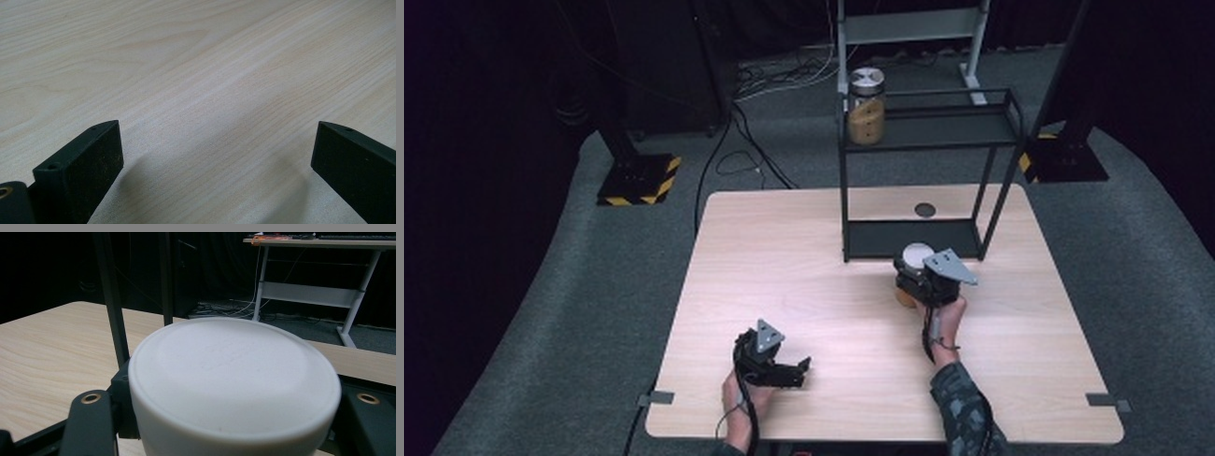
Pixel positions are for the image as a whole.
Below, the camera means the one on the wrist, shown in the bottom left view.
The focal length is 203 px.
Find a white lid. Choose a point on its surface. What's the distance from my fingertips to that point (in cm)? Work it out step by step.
Where the fingertips would meet: pixel (213, 360), depth ≈ 11.2 cm
White lid: pixel (234, 376), depth ≈ 7.1 cm
Forward = object depth − fingertip depth = 7.1 − 11.2 = -4.1 cm
Right of the fingertips ≈ 0.4 cm
Down from the fingertips ≈ 0.3 cm
Total distance = √(forward² + right² + down²) = √((-4.1)² + 0.4² + 0.3²) = 4.1 cm
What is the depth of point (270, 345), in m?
0.086
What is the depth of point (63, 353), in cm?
29.9
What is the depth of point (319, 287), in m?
1.721
